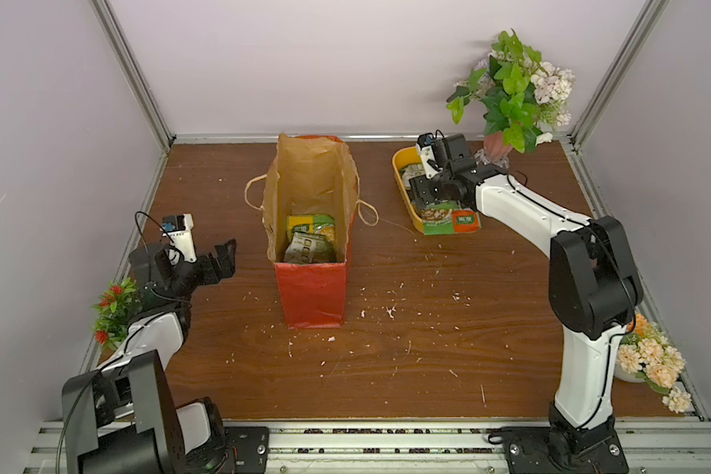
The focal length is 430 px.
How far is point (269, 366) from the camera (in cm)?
85.0
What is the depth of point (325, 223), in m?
1.035
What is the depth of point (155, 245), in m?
0.725
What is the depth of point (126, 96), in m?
1.102
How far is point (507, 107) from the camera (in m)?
0.859
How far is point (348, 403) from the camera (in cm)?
80.4
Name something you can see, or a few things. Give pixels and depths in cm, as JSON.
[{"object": "small red flower plant", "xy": [118, 304], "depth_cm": 75.7}, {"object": "green plant in glass vase", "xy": [514, 85], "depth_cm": 88.8}]
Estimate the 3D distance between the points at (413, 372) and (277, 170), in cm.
47.3
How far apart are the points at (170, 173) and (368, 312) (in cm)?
65.8
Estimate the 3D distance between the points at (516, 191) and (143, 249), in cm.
60.5
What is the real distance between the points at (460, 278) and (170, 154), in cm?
86.9
